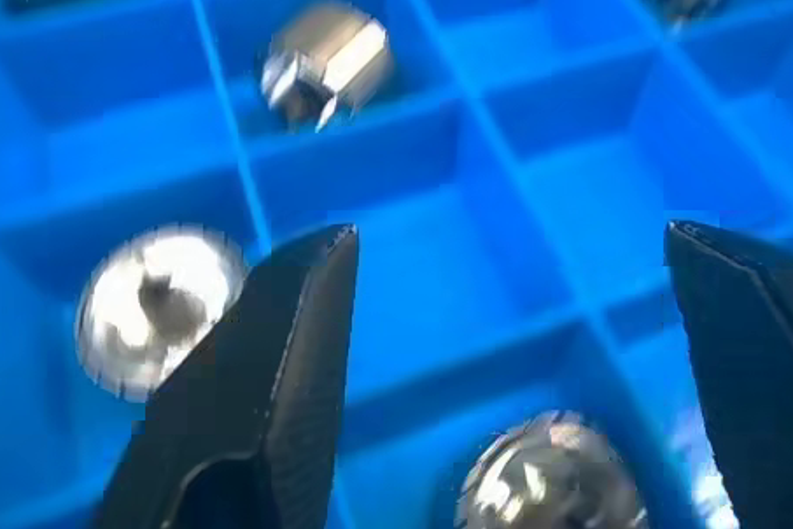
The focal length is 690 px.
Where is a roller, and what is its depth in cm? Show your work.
Pixel: (552, 522)
Edge pixels: (454, 506), (643, 506)
Size in the image = 643 - 454 = 189 px
Real size ≈ 3.3 cm
Distance = focal length · real size / size in the image = 690 · 3.3 / 189 = 12.0 cm
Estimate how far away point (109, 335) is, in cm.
13.6
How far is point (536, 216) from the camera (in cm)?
14.0
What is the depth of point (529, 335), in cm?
12.7
